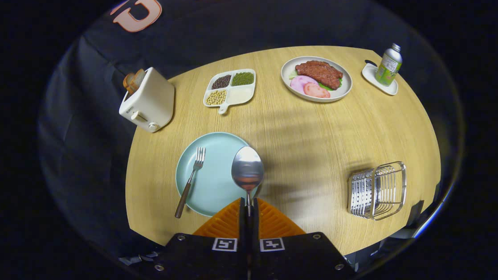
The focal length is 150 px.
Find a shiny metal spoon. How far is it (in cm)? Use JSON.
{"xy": [248, 172], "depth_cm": 14.8}
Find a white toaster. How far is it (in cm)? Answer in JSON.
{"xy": [148, 100], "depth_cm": 33.1}
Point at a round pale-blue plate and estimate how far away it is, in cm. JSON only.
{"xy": [214, 189], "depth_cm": 30.7}
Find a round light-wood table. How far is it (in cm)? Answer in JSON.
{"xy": [317, 135], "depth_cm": 30.1}
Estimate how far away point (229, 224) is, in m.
0.09
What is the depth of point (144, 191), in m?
0.36
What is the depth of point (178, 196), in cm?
32.4
